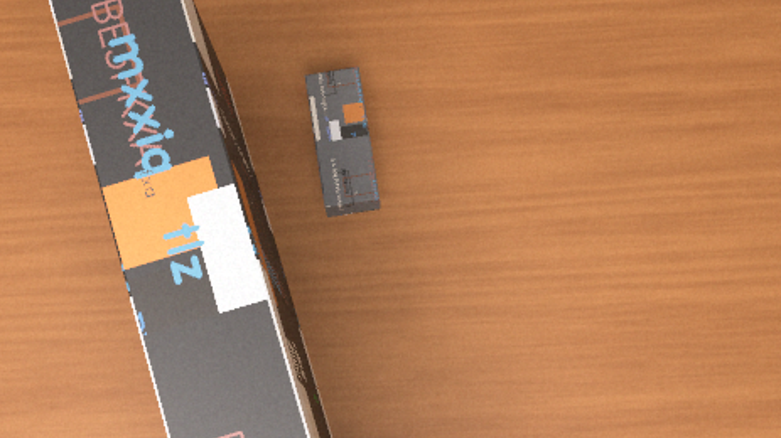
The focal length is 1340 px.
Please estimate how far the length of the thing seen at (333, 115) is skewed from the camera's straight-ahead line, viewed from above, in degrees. about 5 degrees
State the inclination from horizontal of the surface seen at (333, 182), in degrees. about 0 degrees
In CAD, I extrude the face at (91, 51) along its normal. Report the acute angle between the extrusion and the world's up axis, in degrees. about 0 degrees
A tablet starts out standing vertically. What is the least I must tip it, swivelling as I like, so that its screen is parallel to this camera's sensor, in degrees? about 77 degrees
